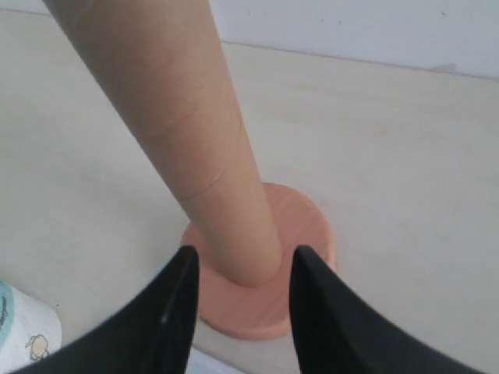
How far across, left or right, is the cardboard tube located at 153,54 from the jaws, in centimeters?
3.0 centimeters left

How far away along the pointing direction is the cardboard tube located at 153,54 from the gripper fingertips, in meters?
roughly 0.029 meters

